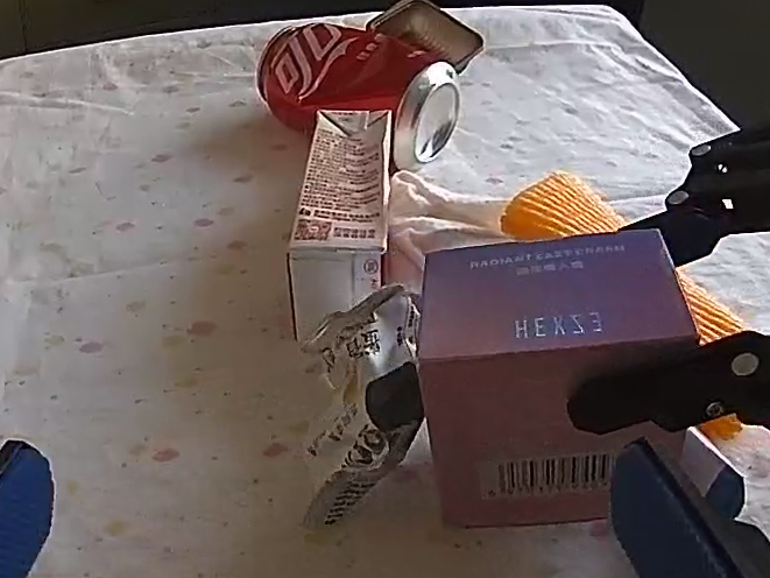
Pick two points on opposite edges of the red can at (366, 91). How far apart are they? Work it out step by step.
Real size ≈ 12.0 cm
Edge pixels: (263, 53), (456, 124)
Apparent size = √((456 - 263)² + (124 - 53)²) = 206 px
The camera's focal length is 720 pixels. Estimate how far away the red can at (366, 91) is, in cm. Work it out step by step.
Distance = focal length × real size / apparent size = 720 × 12.0 / 206 = 41.9 cm
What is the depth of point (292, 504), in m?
0.245
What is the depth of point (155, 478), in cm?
24.9
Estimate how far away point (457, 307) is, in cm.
20.1
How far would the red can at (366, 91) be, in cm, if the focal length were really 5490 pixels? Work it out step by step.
Distance = focal length × real size / apparent size = 5490 × 12.0 / 206 = 319.8 cm
